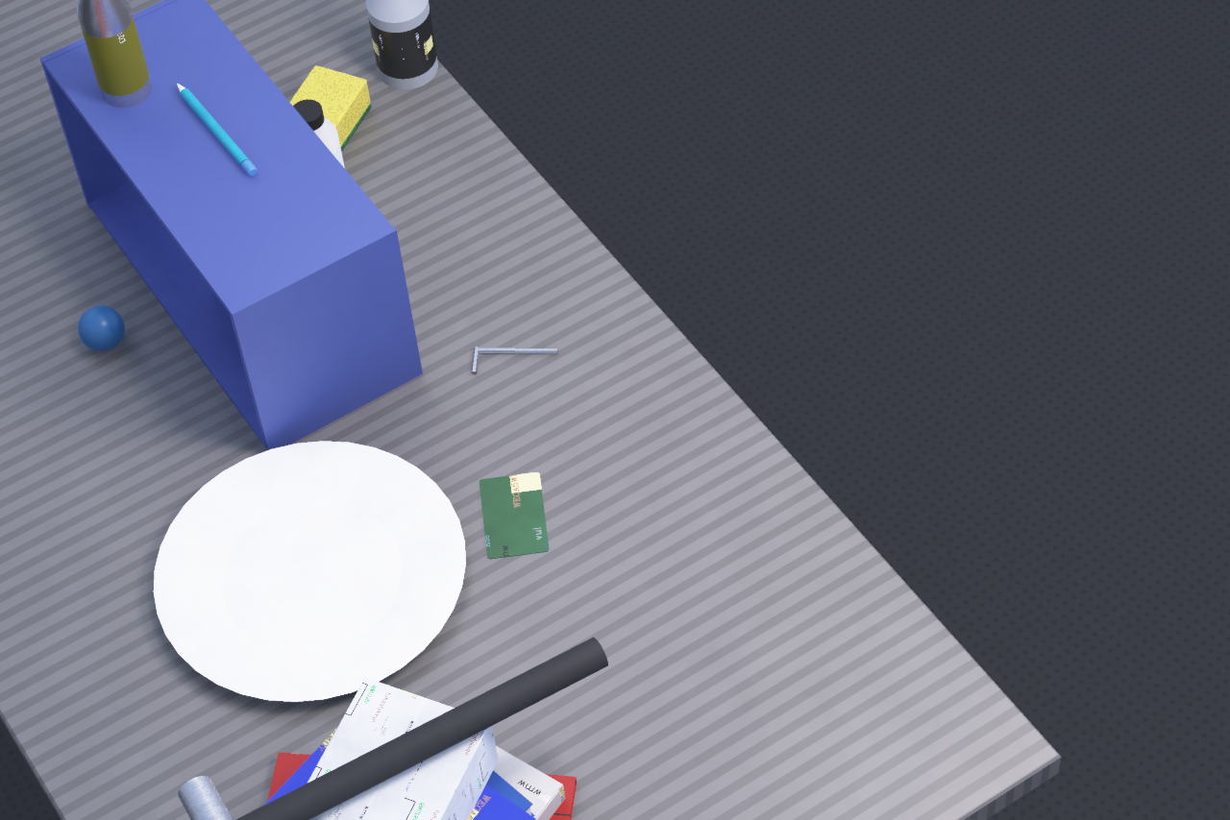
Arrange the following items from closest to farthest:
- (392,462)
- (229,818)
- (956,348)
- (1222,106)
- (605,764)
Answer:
(229,818), (605,764), (392,462), (956,348), (1222,106)

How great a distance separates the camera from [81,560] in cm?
224.7

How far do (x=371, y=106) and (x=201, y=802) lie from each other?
0.896 m

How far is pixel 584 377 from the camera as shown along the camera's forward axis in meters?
2.340

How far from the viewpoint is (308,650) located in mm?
2172

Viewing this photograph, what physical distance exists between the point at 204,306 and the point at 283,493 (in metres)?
0.237

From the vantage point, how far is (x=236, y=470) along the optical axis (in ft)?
7.473

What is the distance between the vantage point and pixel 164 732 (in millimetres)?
2136

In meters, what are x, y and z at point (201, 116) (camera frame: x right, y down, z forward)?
(-0.367, -0.261, 2.283)

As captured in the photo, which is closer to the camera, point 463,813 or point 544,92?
point 463,813

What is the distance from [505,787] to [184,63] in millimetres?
750

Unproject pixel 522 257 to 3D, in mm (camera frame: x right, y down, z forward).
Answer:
(-88, -144, 2433)

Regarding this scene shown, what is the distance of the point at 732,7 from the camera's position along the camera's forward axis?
3856 mm

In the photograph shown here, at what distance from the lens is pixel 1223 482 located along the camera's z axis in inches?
129.15

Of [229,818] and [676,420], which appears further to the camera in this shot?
[676,420]

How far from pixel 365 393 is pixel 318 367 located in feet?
0.249

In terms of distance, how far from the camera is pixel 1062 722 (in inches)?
121.26

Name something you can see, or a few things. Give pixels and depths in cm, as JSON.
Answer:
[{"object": "pen", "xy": [217, 131], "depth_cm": 226.8}, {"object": "card", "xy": [513, 516], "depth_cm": 225.0}]
